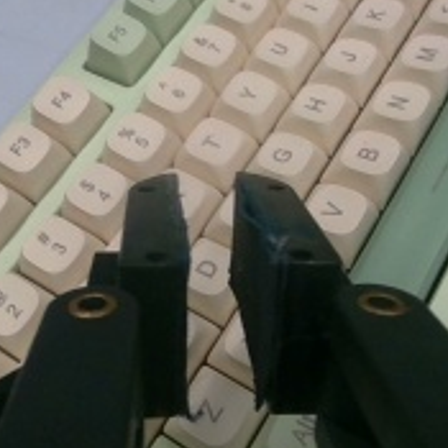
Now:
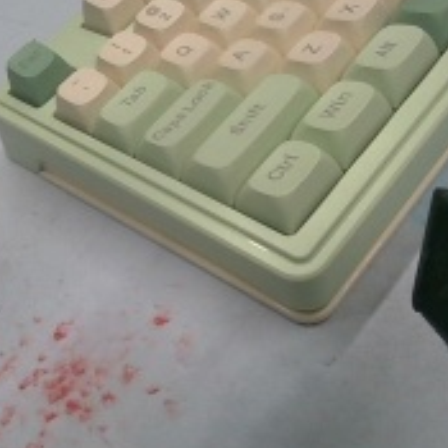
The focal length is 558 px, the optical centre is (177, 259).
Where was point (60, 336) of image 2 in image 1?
out of view
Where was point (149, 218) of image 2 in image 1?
out of view
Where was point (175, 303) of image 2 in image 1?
out of view
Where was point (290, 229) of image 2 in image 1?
out of view
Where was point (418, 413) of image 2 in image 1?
out of view
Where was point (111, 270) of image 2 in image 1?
out of view
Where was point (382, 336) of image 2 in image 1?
out of view
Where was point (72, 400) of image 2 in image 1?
out of view
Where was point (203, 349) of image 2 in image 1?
out of view
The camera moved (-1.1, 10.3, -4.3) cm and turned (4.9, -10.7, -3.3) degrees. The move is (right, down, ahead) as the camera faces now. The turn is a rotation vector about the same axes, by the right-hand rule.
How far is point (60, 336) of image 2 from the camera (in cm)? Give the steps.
Match in image 1: out of view, so can't triangulate
Estimated depth ~ 16.7 cm
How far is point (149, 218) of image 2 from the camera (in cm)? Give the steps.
Match in image 1: out of view, so can't triangulate
Estimated depth ~ 16.5 cm
